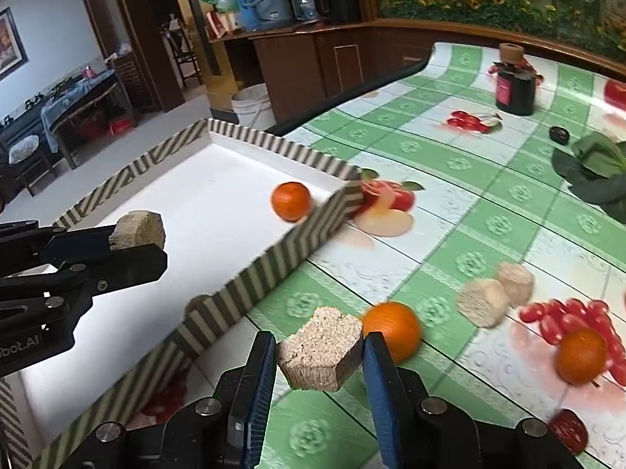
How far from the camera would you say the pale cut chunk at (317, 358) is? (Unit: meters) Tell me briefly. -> Approximately 0.110m.
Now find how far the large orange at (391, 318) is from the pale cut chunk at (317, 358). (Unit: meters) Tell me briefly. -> My estimate is 0.067m.
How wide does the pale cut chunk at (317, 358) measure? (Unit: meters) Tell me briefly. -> Best guess: 0.034m.
